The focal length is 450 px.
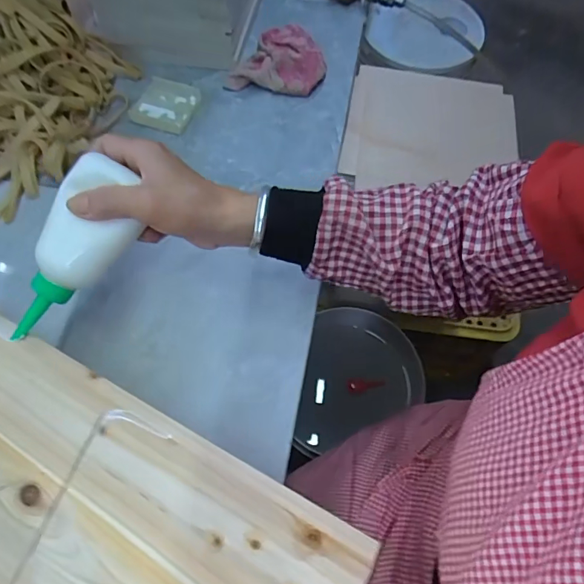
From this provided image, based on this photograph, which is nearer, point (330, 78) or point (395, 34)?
point (330, 78)

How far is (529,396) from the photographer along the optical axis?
0.221 meters

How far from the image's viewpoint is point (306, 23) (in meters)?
0.652

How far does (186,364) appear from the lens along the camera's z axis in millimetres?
435

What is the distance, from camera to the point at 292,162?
0.541 metres

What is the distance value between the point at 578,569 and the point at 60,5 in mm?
716

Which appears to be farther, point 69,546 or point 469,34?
point 469,34

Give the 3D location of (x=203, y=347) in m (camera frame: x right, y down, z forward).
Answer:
(-0.087, 0.054, 0.446)

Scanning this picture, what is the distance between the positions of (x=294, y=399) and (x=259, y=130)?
33.7cm

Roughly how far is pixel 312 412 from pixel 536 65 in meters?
1.429

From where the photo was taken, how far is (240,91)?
59.2cm

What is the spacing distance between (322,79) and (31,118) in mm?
356

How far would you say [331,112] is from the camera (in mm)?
570

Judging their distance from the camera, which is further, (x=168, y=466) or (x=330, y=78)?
(x=330, y=78)

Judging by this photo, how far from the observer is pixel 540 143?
5.648 ft

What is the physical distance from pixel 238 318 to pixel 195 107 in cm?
29.8

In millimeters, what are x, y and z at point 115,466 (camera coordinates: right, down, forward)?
(-121, 120, 311)

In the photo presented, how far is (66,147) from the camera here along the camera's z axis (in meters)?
0.519

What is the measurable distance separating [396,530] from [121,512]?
255mm

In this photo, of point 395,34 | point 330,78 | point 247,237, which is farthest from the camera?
point 395,34

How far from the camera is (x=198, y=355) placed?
0.440 meters

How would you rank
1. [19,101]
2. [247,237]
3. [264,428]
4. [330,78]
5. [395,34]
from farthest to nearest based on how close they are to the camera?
[395,34] > [330,78] > [19,101] > [264,428] > [247,237]

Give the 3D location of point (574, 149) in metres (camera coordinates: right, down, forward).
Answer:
(0.187, -0.095, 0.296)
